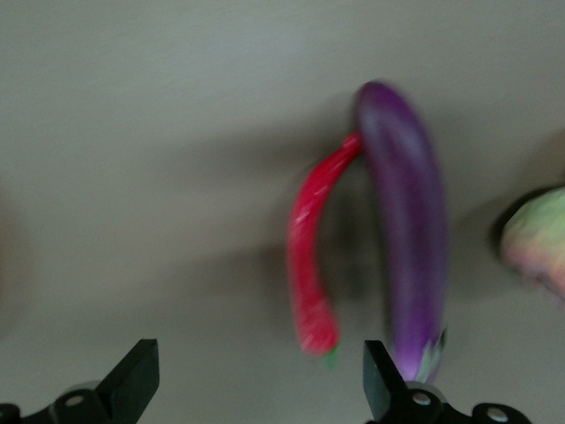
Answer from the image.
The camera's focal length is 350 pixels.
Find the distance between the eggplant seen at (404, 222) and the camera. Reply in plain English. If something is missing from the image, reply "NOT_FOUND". 0.22 m from the camera.
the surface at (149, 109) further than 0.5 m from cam No
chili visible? Yes
